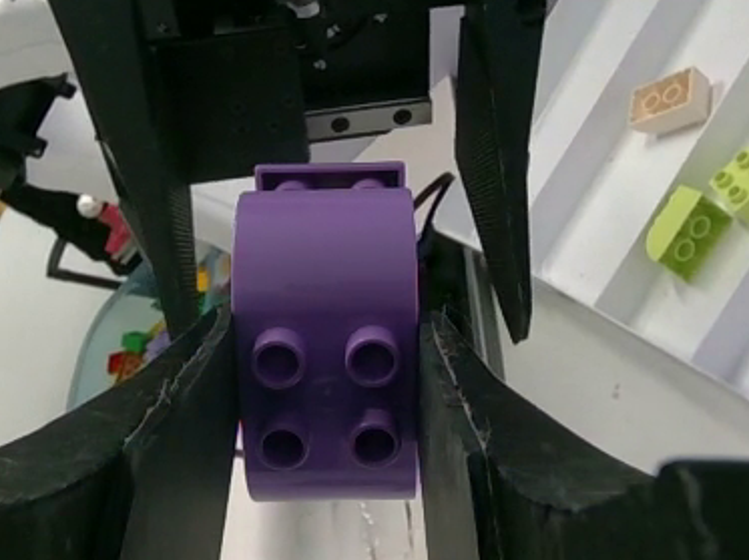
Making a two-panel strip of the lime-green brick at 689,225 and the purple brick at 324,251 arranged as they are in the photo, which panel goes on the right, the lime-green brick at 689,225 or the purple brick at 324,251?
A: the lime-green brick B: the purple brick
A
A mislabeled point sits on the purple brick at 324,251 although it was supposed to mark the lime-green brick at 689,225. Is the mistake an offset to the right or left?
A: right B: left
B
